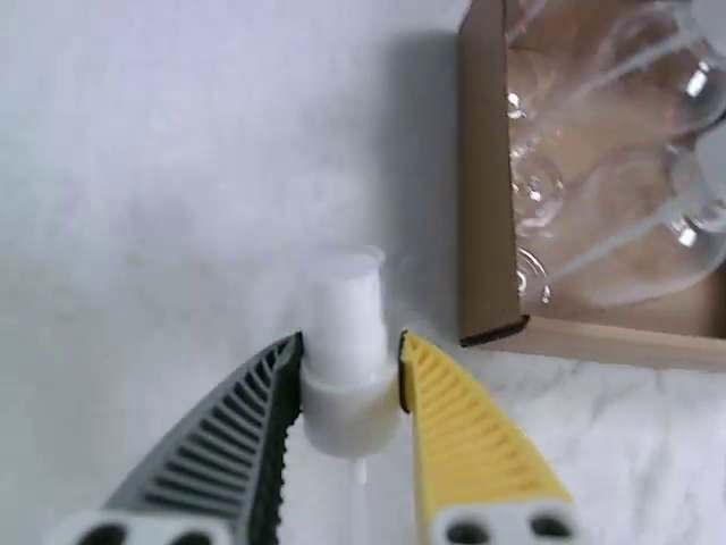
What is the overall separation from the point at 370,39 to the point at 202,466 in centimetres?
25.2

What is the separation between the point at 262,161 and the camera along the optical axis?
0.25 meters

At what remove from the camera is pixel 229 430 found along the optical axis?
0.09 m

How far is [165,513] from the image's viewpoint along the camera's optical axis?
3.00 inches

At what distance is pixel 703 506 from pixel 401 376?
0.695 feet

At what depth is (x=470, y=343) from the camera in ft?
0.75

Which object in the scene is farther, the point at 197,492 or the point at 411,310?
the point at 411,310

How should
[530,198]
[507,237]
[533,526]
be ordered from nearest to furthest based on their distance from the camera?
[533,526] < [507,237] < [530,198]

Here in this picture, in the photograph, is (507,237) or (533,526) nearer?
(533,526)

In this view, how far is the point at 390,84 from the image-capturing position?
273 mm

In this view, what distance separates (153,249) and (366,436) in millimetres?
155

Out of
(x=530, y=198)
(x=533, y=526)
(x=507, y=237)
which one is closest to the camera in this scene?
(x=533, y=526)

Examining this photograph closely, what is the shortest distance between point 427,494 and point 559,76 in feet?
0.91

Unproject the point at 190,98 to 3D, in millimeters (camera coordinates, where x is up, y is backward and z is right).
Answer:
(86, -251, -85)

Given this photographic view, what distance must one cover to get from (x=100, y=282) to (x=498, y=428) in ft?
0.64

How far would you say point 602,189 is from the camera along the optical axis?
26.8 centimetres

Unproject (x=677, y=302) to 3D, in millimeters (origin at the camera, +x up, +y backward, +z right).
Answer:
(-14, -266, 162)

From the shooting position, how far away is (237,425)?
96mm

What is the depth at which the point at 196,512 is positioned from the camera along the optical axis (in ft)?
0.26

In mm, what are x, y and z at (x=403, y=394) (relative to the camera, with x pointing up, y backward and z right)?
(-29, -124, 10)

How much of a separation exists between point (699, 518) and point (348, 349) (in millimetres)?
227

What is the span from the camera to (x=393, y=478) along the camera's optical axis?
22.2 cm
